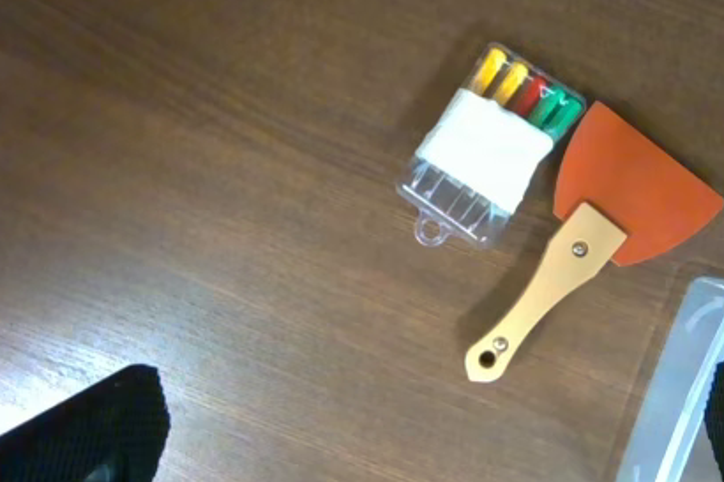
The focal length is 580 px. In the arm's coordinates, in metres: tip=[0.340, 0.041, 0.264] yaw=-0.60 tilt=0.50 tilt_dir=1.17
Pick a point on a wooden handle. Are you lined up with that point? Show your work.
Wooden handle: at (587, 241)
Spot straight below the gripper: (485, 257)
Offset right in the picture ≈ 0.061 m
Offset up in the picture ≈ 0.013 m
Picture right, in the arm's axes = (cos(yaw), sin(yaw)) = (cos(-0.60), sin(-0.60)) = (0.825, -0.565)
Picture up, in the arm's axes = (-sin(yaw), cos(yaw)) = (0.565, 0.825)
Move = offset right × picture right + offset up × picture up = 0.061 × (0.825, -0.565) + 0.013 × (0.565, 0.825) = (0.058, -0.024) m
Goal = tip + move = (0.340, 0.041) + (0.058, -0.024) = (0.398, 0.017) m
Length of the move = √(0.058² + (-0.024)²) = 0.063 m
Lined up (within 0.02 m)? 0.063 ≥ 0.02, so no
